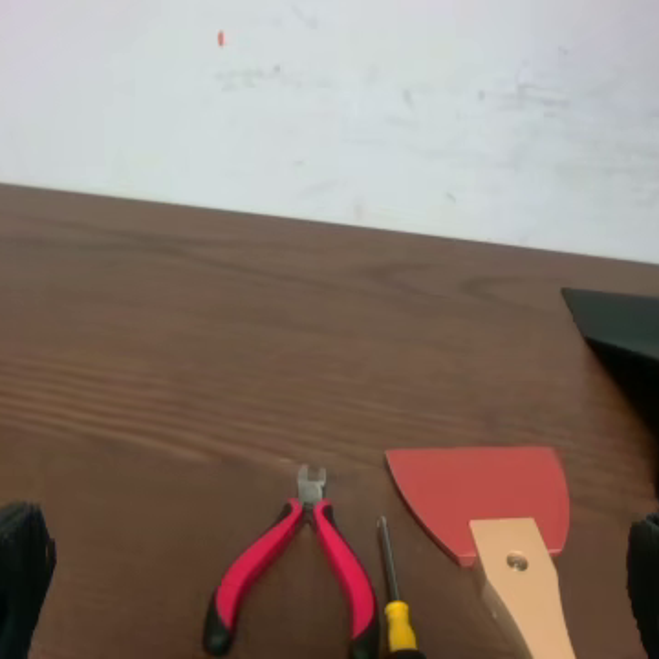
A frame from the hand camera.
Query: Hey, is the orange scraper seen at (487, 500) within 20 inches of your fingertips right now?
1: Yes
2: No
Result: 1
Query: Hey, is the yellow-handled screwdriver seen at (398, 614) within 3 inches of your fingertips right now?
1: No
2: Yes
Result: 1
